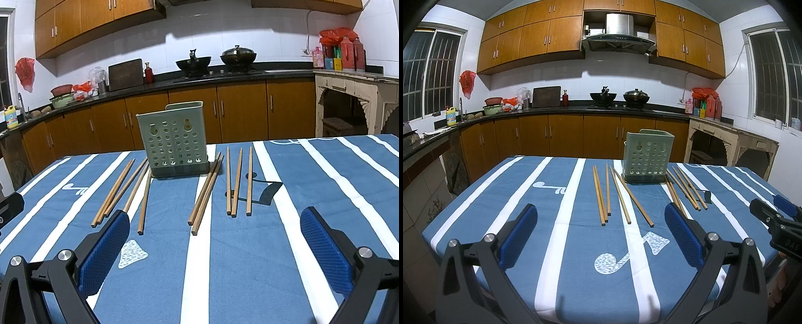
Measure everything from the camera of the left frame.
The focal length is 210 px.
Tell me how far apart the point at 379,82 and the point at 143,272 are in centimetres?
103.9

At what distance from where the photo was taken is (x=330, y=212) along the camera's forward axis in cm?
26.1

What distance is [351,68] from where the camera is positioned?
4.520 ft

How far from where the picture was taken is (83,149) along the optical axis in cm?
183.5

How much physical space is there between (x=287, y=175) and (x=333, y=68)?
1879 millimetres

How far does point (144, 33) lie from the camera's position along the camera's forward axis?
182.6 centimetres

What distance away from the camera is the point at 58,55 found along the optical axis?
6.449 feet

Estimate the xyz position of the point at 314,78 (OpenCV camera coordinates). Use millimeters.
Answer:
(887, -645, 1319)

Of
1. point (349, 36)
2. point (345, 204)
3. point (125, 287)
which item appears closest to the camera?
point (125, 287)

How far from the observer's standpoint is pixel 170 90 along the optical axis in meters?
1.518

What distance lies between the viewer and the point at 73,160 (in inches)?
24.34

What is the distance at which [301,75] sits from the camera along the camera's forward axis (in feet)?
4.377

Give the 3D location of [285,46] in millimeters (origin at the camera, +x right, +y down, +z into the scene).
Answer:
(862, -1172, 1721)

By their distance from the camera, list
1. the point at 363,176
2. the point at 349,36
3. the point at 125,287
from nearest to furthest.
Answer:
the point at 125,287 → the point at 363,176 → the point at 349,36

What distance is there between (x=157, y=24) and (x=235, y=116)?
133.6 centimetres

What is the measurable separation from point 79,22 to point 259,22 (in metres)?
1.869

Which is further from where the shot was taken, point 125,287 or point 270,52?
point 270,52

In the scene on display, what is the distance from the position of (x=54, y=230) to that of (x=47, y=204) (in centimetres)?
12.1

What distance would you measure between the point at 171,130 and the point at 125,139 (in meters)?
1.473

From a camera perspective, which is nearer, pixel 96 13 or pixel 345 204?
pixel 345 204

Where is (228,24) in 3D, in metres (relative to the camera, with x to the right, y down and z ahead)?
(0.268, -1.368, 1.708)

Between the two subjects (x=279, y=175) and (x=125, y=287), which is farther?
(x=279, y=175)

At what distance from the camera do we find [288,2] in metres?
1.339
